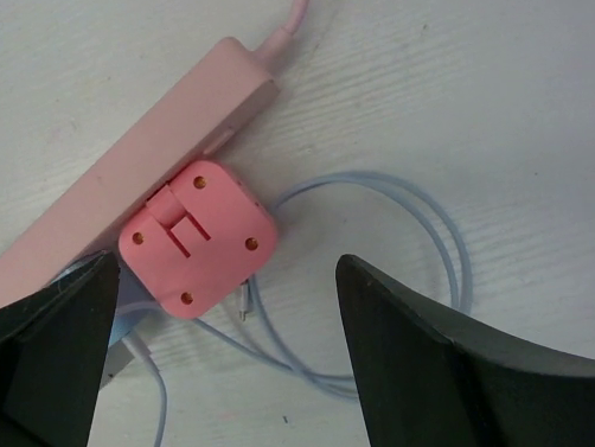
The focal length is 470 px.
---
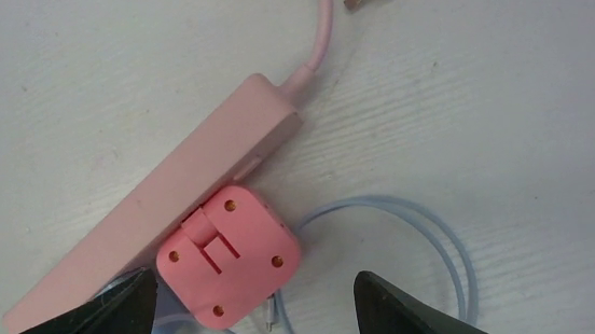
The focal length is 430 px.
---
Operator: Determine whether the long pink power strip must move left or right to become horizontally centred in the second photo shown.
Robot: Right
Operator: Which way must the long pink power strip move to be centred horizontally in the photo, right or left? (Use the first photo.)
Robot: Right
